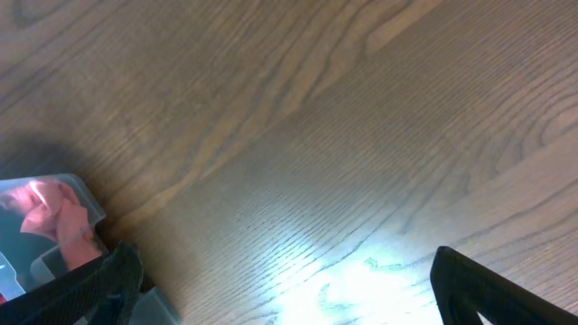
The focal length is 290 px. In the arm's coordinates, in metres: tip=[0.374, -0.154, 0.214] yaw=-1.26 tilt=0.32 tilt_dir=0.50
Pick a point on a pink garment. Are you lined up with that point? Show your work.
Pink garment: pixel (45, 199)
Spot straight below the gripper: (300, 170)
Offset right in the picture ≈ -0.250 m
Offset up in the picture ≈ -0.027 m
Picture right, in the arm's axes = (cos(yaw), sin(yaw)) = (cos(-1.26), sin(-1.26)) = (0.306, -0.952)
Picture up, in the arm's axes = (-sin(yaw), cos(yaw)) = (0.952, 0.306)
Move = offset right · picture right + offset up · picture up = -0.250 · (0.306, -0.952) + (-0.027) · (0.952, 0.306) = (-0.102, 0.230) m
Target = tip + move = (0.374, -0.154) + (-0.102, 0.230) = (0.272, 0.076) m
Distance to move = √((-0.102)² + 0.230²) = 0.252 m
Lined up (within 0.02 m)? 0.252 ≥ 0.02, so no
